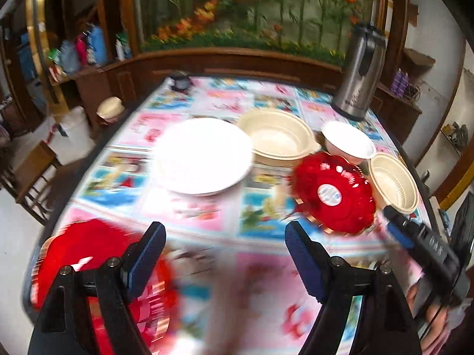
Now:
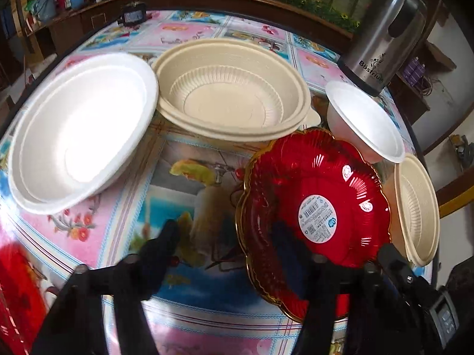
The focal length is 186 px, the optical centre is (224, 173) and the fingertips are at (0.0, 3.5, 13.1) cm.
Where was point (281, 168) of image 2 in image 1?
[306, 172]
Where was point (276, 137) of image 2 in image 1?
[300, 157]
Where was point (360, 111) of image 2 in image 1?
[343, 138]
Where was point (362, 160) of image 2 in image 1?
[348, 163]
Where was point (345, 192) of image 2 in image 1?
[341, 180]
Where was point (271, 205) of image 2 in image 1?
[305, 191]
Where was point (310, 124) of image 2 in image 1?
[316, 149]
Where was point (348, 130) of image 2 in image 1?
[337, 149]
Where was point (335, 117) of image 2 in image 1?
[329, 144]
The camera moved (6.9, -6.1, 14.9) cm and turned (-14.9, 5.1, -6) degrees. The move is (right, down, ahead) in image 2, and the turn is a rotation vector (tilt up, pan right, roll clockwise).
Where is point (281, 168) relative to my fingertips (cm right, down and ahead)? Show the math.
Match in image 1: (306, 172)
Lens distortion: small
With the camera's turn undone = (306, 172) rotated by (14.9, -5.1, 6) degrees = (291, 131)
Disparity in y = 131 - 168 = -37 px
Pixels from centre = 131 - 173 = -42 px
Depth = (focal length × move down - pixels from centre × move ahead) / disparity = (186 × (-6.1) - (-42) × 14.9) / (-37) = (-1134.6 - (-625.8)) / (-37) = -508.8 / (-37) = 13.8 cm
Right of the camera = (x - centre x) × depth / focal length = (281 - 224) × 13.8 / 186 = 4.2 cm
Down from the camera = (y - centre y) × depth / focal length = (168 - 173) × 13.8 / 186 = -0.4 cm
From the fingertips = (right, down, depth) - fingertips = (4.2, -0.4, 13.8) - (0.0, 3.5, 13.1) = (4.2, -3.9, 0.7) cm
Between the fingers? no
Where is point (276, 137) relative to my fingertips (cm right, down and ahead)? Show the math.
Match in image 1: (300, 157)
Lens distortion: small
With the camera's turn undone = (300, 157) rotated by (14.9, -5.1, 6) degrees = (288, 115)
Disparity in y = 115 - 137 = -22 px
Pixels from centre = 115 - 173 = -58 px
Depth = (focal length × move down - pixels from centre × move ahead) / disparity = (186 × (-6.1) - (-58) × 14.9) / (-22) = (-1134.6 - (-864.2)) / (-22) = -270.4 / (-22) = 12.3 cm
Right of the camera = (x - centre x) × depth / focal length = (276 - 224) × 12.3 / 186 = 3.4 cm
Down from the camera = (y - centre y) × depth / focal length = (137 - 173) × 12.3 / 186 = -2.4 cm
From the fingertips = (right, down, depth) - fingertips = (3.4, -2.4, 12.3) - (0.0, 3.5, 13.1) = (3.4, -5.9, -0.8) cm
Between the fingers? no
